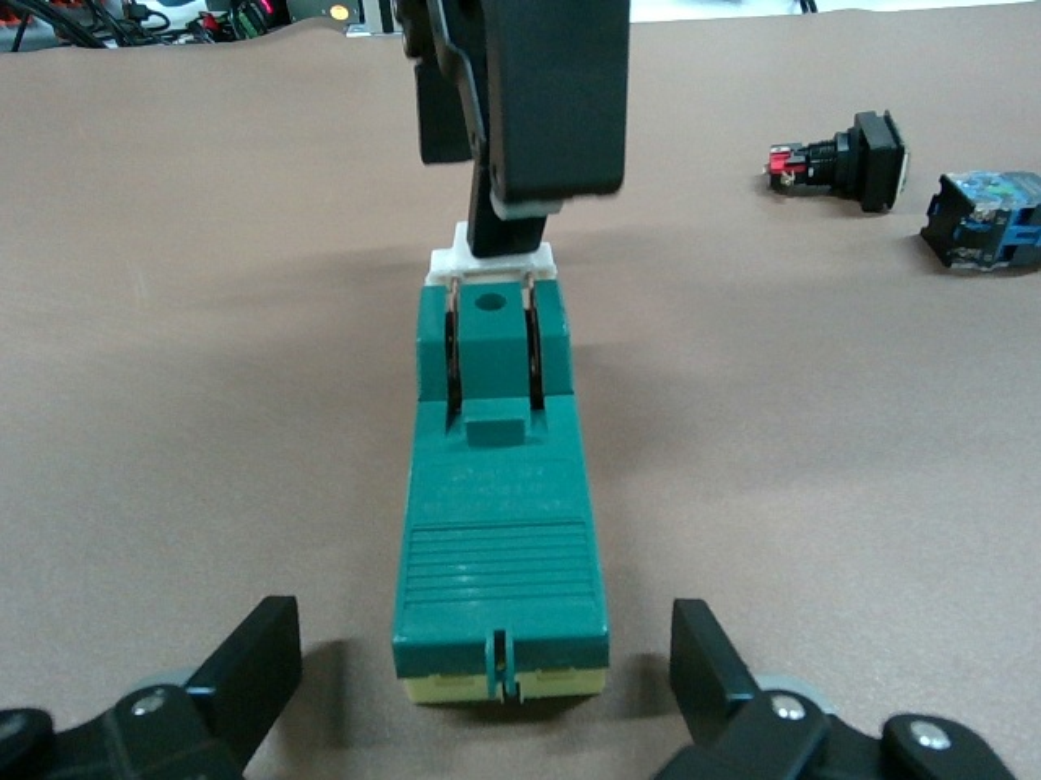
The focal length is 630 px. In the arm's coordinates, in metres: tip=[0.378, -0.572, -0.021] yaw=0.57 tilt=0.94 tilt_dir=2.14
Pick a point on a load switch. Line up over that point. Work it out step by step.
Load switch: pixel (501, 538)
Spot straight below the gripper: (486, 635)
Error right in the picture ≈ 0.006 m
Error up in the picture ≈ 0.001 m
Picture right, in the arm's axes = (cos(yaw), sin(yaw)) = (cos(0.57), sin(0.57)) = (0.842, 0.540)
Picture up, in the arm's axes = (-sin(yaw), cos(yaw)) = (-0.540, 0.842)
Move = error right × picture right + error up × picture up = 0.006 × (0.842, 0.540) + 0.001 × (-0.540, 0.842) = (0.005, 0.004) m
Goal = tip + move = (0.378, -0.572) + (0.005, 0.004) = (0.383, -0.568) m
Distance to move = √(0.005² + 0.004²) = 0.006 m
Lined up already (within 0.02 m)? 0.006 < 0.02, so yes
